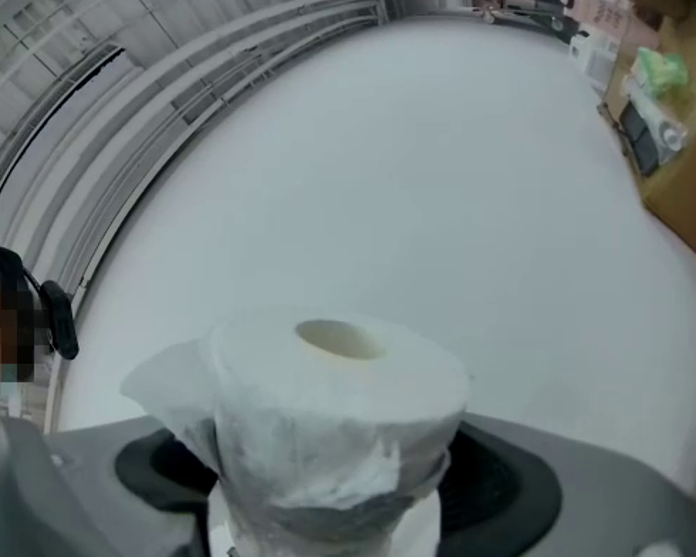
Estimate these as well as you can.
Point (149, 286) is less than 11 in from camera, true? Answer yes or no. no
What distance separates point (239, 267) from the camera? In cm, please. about 45.4 cm
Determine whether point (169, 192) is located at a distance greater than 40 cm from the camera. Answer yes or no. yes
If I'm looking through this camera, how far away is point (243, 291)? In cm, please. about 41.9 cm
